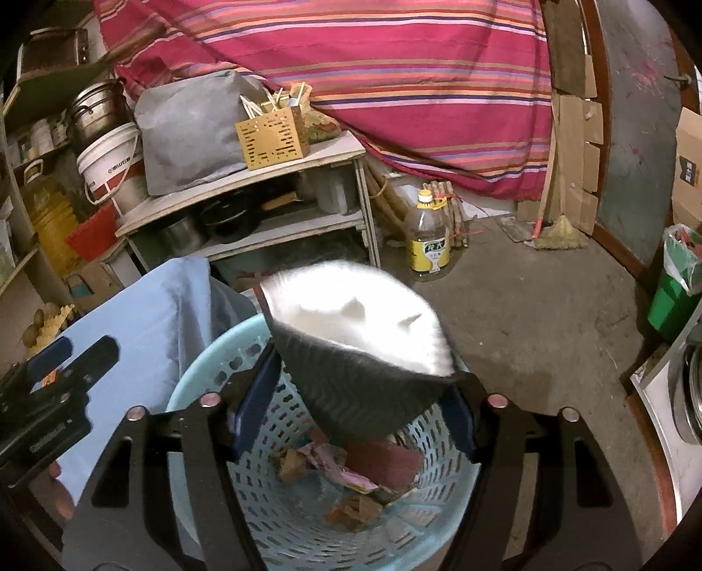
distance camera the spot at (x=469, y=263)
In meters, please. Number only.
1.051

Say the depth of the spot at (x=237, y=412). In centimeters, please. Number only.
6.9

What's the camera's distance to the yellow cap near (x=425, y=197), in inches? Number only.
33.9

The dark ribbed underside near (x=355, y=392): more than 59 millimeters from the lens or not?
Yep

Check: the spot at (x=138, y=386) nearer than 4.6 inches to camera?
Nope

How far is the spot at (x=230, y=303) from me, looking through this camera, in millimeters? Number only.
454

